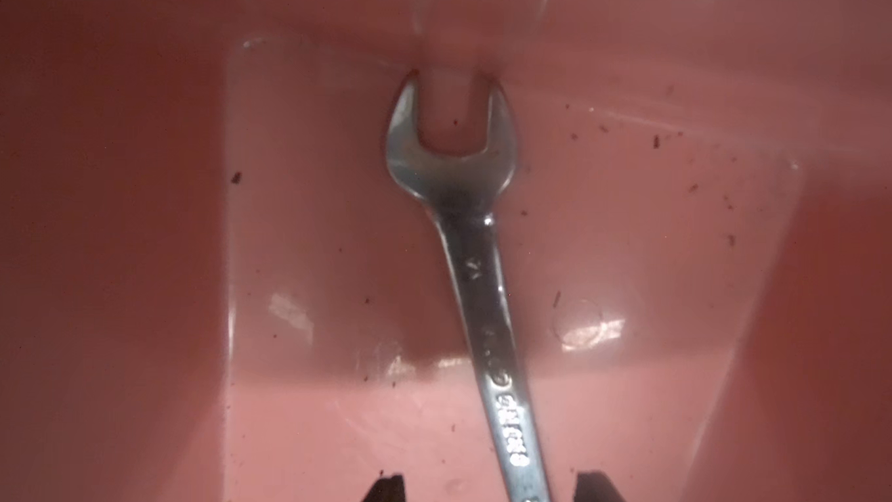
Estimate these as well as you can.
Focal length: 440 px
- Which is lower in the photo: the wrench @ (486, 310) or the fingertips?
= the fingertips
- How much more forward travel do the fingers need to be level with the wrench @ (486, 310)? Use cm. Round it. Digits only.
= 3
